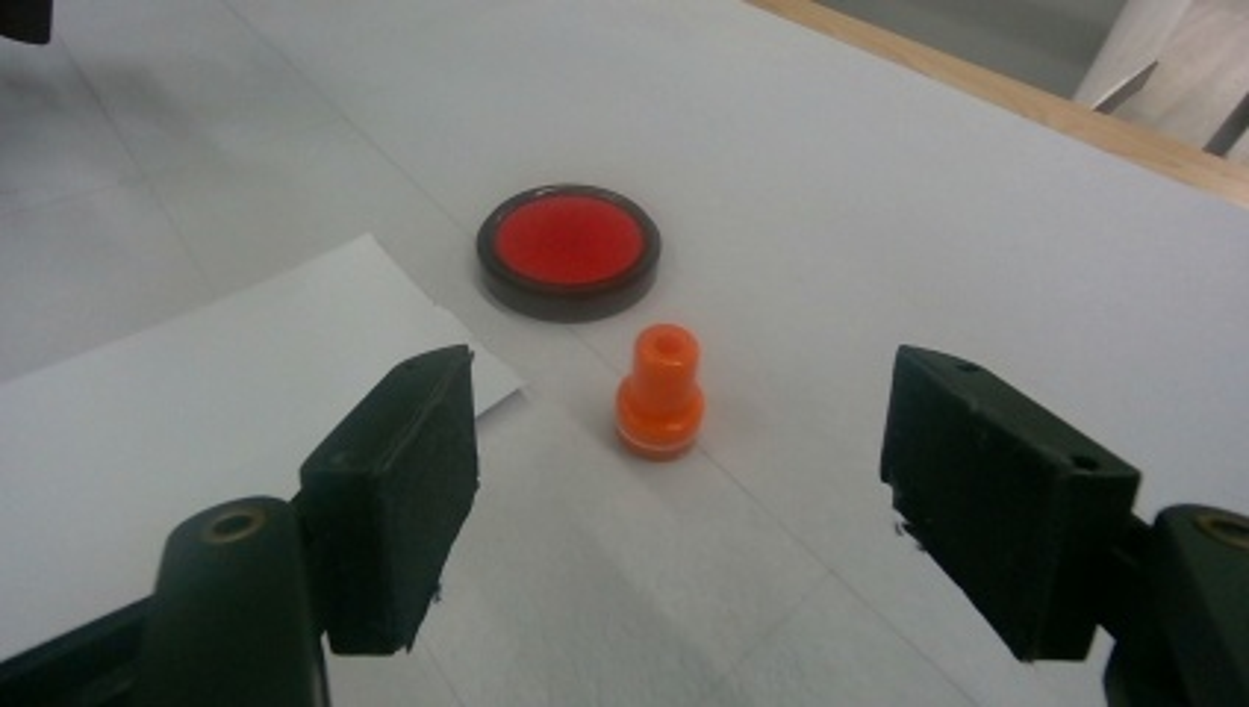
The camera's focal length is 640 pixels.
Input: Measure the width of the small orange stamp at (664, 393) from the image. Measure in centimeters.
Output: 2.4 cm
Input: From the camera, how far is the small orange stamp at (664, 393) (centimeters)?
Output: 17.5 cm
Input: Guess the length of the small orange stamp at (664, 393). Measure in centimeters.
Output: 3.9 cm
